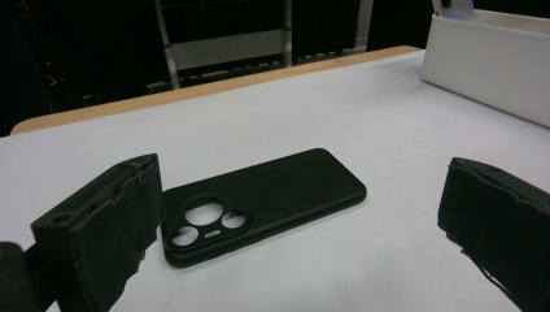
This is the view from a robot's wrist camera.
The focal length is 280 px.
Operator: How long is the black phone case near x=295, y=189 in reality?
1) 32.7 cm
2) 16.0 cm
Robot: 2
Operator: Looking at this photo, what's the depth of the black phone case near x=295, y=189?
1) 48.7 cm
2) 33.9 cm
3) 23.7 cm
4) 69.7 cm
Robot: 3
